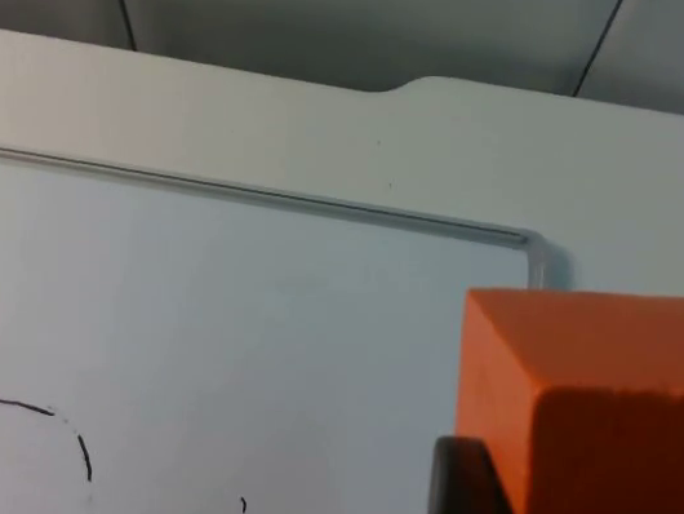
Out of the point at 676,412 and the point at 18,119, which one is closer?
the point at 676,412

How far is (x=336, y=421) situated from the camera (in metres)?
0.499

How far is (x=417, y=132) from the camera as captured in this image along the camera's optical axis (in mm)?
627

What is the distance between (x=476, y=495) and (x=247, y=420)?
0.416m

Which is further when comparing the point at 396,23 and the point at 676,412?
the point at 396,23

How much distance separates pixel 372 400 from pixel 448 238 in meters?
0.138

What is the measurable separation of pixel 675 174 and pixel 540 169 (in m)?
0.107

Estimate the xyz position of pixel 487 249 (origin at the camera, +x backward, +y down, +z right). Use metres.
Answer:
(-0.570, -0.005, 0.105)

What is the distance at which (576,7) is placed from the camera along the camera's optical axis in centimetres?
60.6

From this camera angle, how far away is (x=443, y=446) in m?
0.110

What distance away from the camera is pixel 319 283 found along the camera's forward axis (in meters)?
0.548

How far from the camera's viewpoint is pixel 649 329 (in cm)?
11.3

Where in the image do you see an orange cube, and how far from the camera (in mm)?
(612, 422), 89 mm

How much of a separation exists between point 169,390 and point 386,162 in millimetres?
241

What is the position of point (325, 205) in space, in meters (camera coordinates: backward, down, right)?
(-0.580, -0.038, -0.012)

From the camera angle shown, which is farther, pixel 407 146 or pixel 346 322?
pixel 407 146

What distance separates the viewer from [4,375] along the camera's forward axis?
0.501 m

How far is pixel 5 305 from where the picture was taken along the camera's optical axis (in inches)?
20.68
